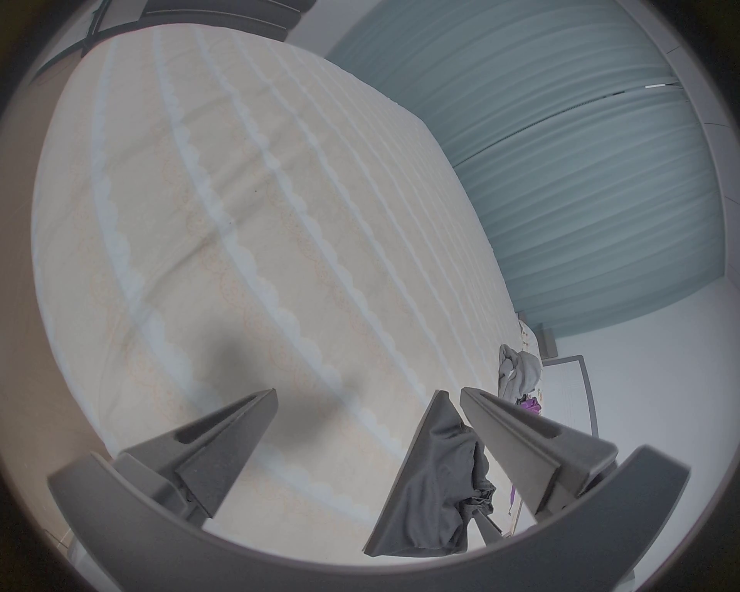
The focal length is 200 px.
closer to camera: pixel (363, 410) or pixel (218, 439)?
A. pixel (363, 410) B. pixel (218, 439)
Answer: B
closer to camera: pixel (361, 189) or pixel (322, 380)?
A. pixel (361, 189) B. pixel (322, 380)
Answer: B
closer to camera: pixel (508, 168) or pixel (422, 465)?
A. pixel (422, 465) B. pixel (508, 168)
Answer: A
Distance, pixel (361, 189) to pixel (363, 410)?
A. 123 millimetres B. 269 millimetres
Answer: B
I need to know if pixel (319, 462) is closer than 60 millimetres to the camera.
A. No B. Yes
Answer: A
